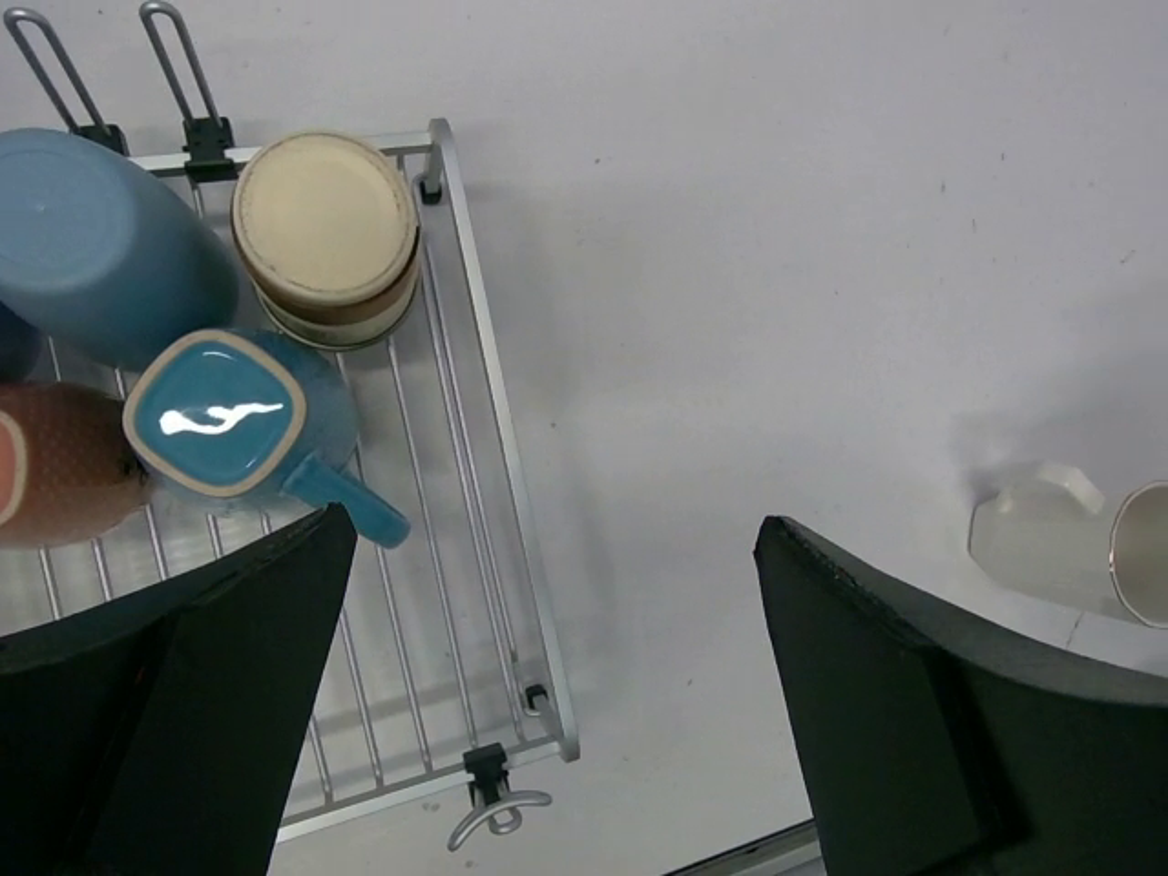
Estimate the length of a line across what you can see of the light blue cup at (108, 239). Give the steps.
Actual span ~ 6.4 cm
Endpoints: (55, 336), (145, 174)
Span in pixels = sqrt((145 - 55)**2 + (336 - 174)**2) = 185 px
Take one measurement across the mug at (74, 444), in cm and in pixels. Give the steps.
Actual span ~ 5.9 cm
Endpoints: (74, 385), (74, 541)
Span in pixels = 541 - 385 = 156 px
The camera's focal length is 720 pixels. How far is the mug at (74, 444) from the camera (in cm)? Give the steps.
Depth = focal length * actual span / span in pixels = 720 * 5.9 / 156 = 27.2 cm
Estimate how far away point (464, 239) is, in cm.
33.0
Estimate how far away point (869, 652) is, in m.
0.092
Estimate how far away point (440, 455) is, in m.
0.399
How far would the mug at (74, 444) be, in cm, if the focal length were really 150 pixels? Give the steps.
Depth = focal length * actual span / span in pixels = 150 * 5.9 / 156 = 5.7 cm
